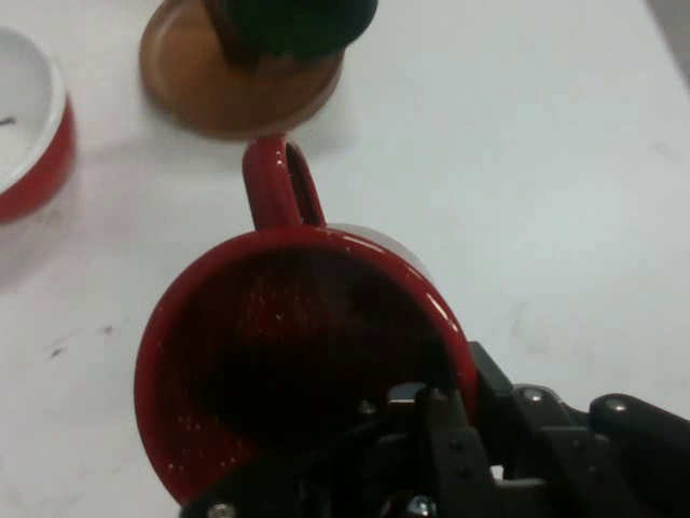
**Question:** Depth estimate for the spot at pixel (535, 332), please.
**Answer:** About 39.2 centimetres

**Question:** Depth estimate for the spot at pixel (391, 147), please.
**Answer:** About 45.0 centimetres

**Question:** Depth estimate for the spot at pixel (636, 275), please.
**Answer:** About 39.9 centimetres

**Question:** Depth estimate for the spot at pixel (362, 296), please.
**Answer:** About 21.5 centimetres

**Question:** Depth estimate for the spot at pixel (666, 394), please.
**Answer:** About 37.2 centimetres

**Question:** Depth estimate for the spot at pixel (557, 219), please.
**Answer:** About 41.8 centimetres

